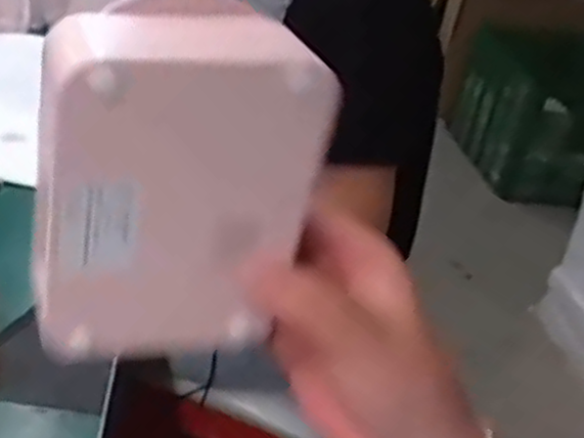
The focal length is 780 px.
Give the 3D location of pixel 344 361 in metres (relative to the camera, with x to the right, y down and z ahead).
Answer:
(0.019, 0.057, 0.319)

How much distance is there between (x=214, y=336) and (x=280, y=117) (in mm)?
102

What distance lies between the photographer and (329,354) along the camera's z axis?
319mm

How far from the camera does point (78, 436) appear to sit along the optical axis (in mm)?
579

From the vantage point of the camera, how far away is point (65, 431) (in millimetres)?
580

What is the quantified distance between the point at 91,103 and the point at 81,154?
1.9 cm

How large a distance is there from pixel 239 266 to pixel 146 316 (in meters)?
0.042

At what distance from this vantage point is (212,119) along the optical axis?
0.260m

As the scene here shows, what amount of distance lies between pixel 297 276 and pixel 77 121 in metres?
0.107

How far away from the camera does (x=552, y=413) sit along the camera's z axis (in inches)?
69.82

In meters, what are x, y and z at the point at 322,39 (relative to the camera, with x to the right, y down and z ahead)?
(0.032, -0.217, 0.985)

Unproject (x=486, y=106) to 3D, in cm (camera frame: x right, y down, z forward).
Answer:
(59.0, -34.9, 266.5)

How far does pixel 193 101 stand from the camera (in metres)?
0.253

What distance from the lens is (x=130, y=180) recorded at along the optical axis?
10.46 inches

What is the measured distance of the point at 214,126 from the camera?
0.263 metres

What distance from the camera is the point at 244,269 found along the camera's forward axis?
0.303 metres

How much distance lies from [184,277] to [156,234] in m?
0.025
